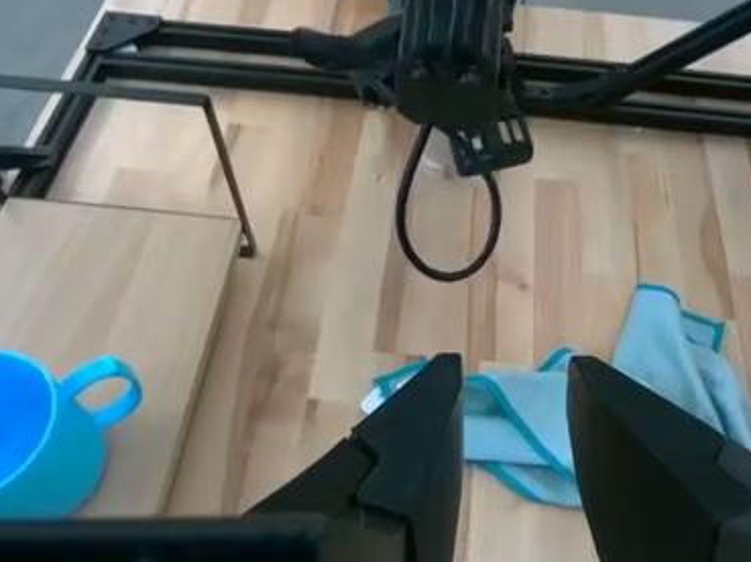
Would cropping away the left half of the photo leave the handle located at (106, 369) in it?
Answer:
No.
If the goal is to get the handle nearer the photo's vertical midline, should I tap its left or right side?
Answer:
Left.
